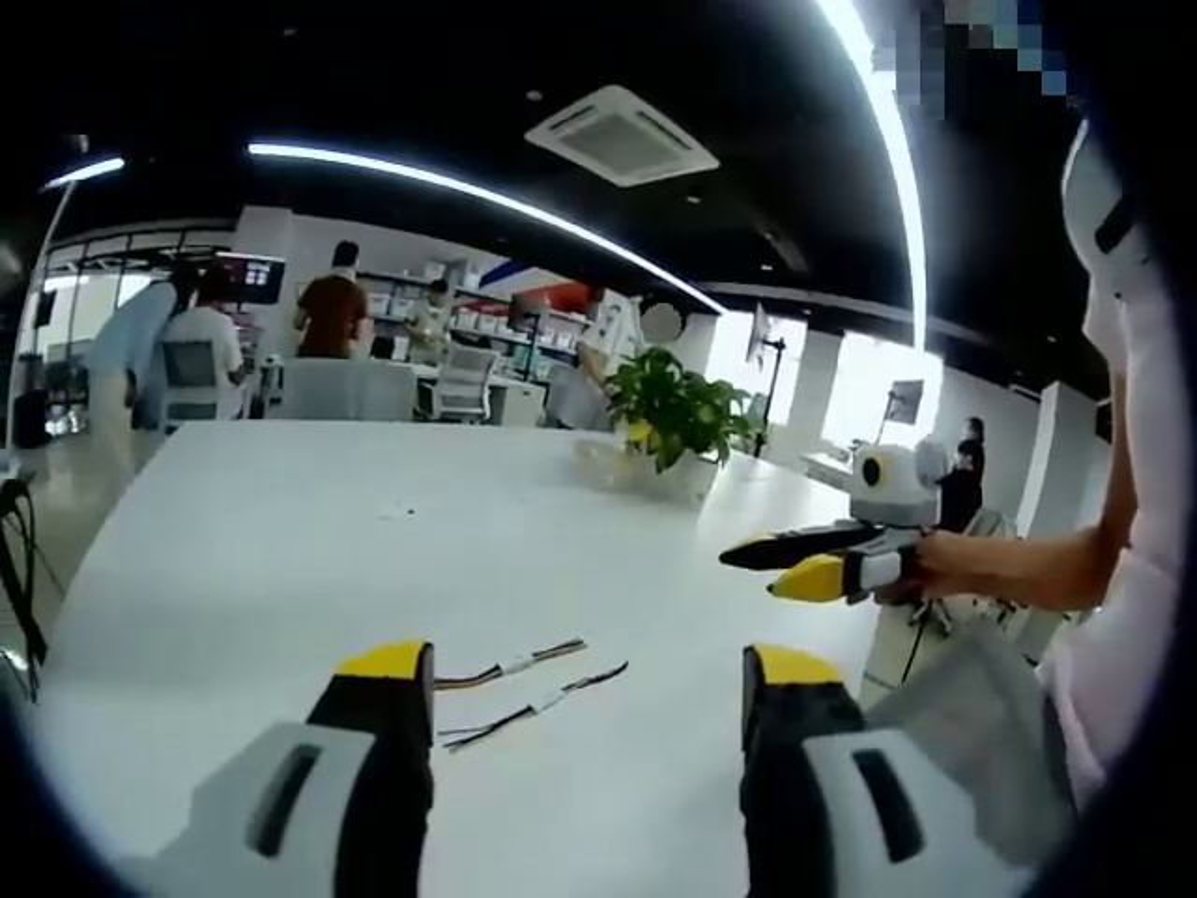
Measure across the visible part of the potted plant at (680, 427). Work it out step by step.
Actual size: about 32.5 cm
Opposite edges: (615, 374), (724, 463)
Apparent size = sqrt((724 - 615)^2 + (463 - 374)^2) = 141 px
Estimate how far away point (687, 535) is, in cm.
70.1
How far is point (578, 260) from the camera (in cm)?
583.0
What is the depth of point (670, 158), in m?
2.176
